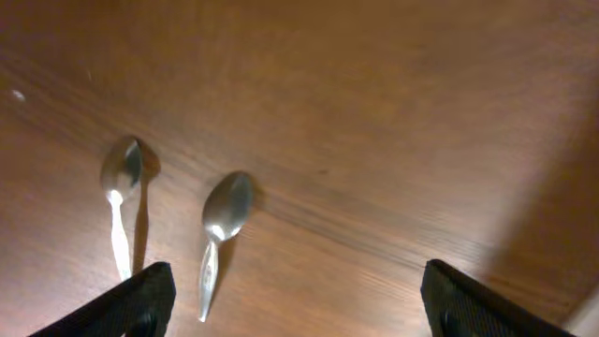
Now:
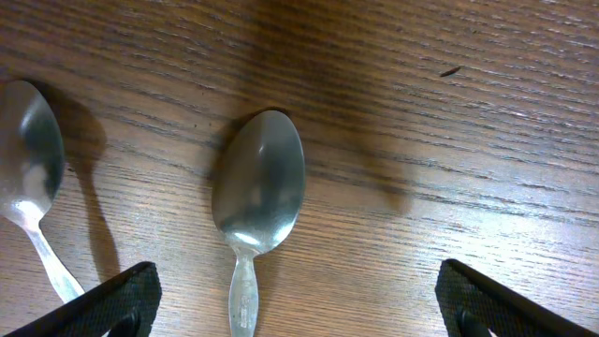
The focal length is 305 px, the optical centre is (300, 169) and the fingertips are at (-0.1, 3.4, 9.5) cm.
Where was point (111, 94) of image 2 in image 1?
[169, 151]
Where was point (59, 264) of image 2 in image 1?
[121, 229]
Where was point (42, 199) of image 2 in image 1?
[127, 193]
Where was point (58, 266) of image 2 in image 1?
[121, 230]
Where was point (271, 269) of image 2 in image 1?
[228, 256]
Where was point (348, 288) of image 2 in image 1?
[269, 278]
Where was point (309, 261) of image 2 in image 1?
[249, 256]
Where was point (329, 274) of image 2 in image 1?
[259, 267]
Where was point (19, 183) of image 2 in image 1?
[116, 180]
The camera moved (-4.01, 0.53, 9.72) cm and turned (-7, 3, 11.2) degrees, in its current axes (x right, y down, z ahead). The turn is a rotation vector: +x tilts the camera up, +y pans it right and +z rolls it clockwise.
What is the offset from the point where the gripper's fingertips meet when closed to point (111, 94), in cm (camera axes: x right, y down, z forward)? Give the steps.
Same point in image 1: (169, 151)
Lens distortion: small
With the camera's turn undone = (169, 151) rotated by (7, -3, -11.2) degrees = (144, 141)
Disparity in y = 141 − 94 = 47 px
Pixels from centre = 141 − 169 = -28 px
Depth = (focal length × move down − pixels from centre × move ahead) ÷ disparity = (305 × 0.53 − (-28) × 9.72) ÷ 47 = (161.65 − (-272.16)) ÷ 47 = 433.81 ÷ 47 = 9.2 cm
Right of the camera = (x − centre x) × depth ÷ focal length = (111 − 300) × 9.2 ÷ 305 = -5.7 cm
Down from the camera = (y − centre y) × depth ÷ focal length = (94 − 169) × 9.2 ÷ 305 = -2.3 cm
Offset = (right, down, depth) − fingertips = (-5.7, -2.3, 9.2) − (-0.1, 3.4, 9.5) = (-5.6, -5.7, -0.3) cm
Between the fingers? no
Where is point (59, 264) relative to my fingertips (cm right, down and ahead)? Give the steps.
Same point in image 1: (121, 229)
Lens distortion: small
With the camera's turn undone = (121, 229) rotated by (7, -3, -11.2) degrees = (115, 228)
Disparity in x = 115 − 59 = 56 px
Pixels from centre = 115 − 300 = -185 px
Depth = (focal length × move right − pixels from centre × move ahead) ÷ disparity = (305 × (-4.01) − (-185) × 9.72) ÷ 56 = (-1223.05 − (-1798.2)) ÷ 56 = 575.15 ÷ 56 = 10.3 cm
Right of the camera = (x − centre x) × depth ÷ focal length = (59 − 300) × 10.3 ÷ 305 = -8.1 cm
Down from the camera = (y − centre y) × depth ÷ focal length = (264 − 169) × 10.3 ÷ 305 = 3.2 cm
Offset = (right, down, depth) − fingertips = (-8.1, 3.2, 10.3) − (-0.1, 3.4, 9.5) = (-8.0, -0.2, 0.8) cm
Between the fingers? no
